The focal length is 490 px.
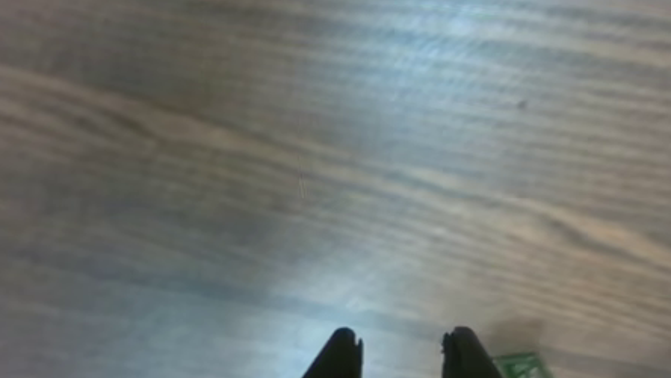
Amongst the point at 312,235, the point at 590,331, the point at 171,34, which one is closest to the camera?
the point at 171,34

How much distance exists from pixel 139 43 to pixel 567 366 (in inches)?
9.96

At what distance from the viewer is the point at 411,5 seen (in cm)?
19.4

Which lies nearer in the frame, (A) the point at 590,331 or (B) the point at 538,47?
(B) the point at 538,47

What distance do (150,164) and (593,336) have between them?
0.753 ft

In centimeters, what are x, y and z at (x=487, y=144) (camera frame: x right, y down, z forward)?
(6.8, -2.0, 21.1)

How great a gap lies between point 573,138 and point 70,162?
0.213 m

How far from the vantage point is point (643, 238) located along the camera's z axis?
0.228 m

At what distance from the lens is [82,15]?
0.630 feet

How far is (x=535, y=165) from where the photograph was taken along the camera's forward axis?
21.5cm

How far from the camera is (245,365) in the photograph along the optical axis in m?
0.239

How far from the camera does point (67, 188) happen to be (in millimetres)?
211

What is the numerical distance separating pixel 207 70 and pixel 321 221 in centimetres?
7.7

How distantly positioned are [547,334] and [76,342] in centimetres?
22.2

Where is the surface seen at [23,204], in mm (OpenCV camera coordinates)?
(-124, 6, 212)

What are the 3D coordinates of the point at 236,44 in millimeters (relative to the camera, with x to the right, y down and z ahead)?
(-38, -56, 196)

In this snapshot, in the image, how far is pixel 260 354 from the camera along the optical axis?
0.238m

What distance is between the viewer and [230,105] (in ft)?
0.666

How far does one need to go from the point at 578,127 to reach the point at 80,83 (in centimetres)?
20.7

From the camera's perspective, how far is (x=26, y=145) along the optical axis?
20.5 cm

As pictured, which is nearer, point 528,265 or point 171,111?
point 171,111

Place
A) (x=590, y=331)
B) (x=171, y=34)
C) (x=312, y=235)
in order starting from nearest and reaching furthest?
(x=171, y=34)
(x=312, y=235)
(x=590, y=331)

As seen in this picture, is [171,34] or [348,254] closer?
[171,34]
